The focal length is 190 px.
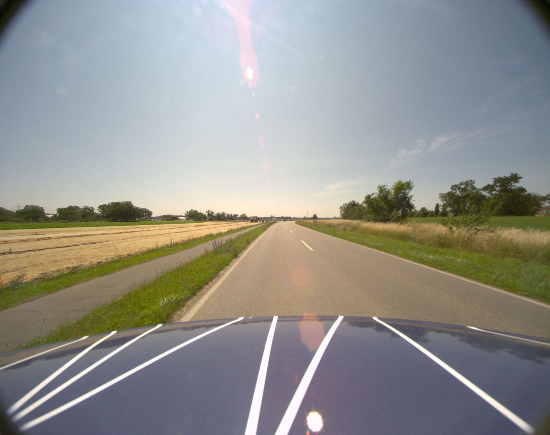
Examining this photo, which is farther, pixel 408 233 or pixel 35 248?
pixel 35 248

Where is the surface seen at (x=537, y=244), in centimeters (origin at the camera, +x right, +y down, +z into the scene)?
(913, 87, 674)

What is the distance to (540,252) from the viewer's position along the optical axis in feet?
20.9

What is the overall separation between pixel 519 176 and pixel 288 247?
251 ft

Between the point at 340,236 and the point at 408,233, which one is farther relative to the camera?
the point at 340,236

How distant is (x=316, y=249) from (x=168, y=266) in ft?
23.3

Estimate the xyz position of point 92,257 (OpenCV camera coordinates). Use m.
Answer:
(-10.64, 2.20, 11.19)

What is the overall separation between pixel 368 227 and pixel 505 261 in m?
12.2

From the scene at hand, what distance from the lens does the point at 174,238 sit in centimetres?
2282

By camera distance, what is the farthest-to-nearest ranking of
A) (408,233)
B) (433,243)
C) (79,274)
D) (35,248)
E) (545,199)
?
(545,199), (35,248), (408,233), (433,243), (79,274)

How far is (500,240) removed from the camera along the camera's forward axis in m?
8.46

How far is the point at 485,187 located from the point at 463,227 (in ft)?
212

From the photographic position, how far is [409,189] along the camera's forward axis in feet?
70.6

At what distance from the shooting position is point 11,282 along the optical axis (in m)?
7.04

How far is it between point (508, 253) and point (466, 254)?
1.38 metres

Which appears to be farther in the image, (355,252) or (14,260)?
(14,260)

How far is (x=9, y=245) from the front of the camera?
17733mm

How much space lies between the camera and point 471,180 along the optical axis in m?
67.4

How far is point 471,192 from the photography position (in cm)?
6931

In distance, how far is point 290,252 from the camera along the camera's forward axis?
30.8 feet

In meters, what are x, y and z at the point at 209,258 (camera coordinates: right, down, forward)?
(-2.86, 1.67, 8.26)

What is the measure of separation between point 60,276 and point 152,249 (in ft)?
20.7

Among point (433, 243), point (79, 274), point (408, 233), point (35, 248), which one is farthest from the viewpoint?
point (35, 248)
